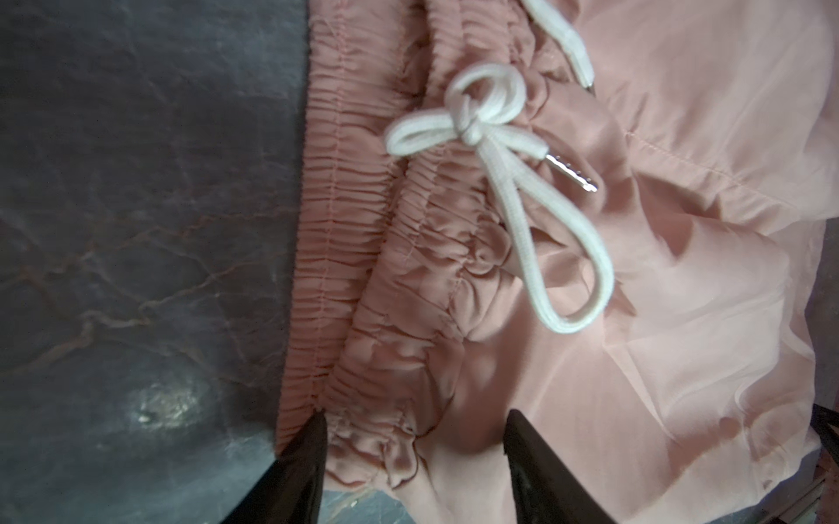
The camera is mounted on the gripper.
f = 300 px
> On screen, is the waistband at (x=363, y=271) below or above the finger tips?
Above.
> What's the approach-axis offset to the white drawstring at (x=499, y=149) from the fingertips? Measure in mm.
26 mm.
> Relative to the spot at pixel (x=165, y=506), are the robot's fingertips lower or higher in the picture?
Higher.
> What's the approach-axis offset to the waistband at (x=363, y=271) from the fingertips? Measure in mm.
30 mm.
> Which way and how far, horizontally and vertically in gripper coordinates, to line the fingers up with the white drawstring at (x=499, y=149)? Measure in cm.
2.5 cm to the right / 7.6 cm up.
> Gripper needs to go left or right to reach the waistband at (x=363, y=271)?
Left.
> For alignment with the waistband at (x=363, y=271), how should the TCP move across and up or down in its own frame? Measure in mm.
17 mm to the left / 38 mm up.
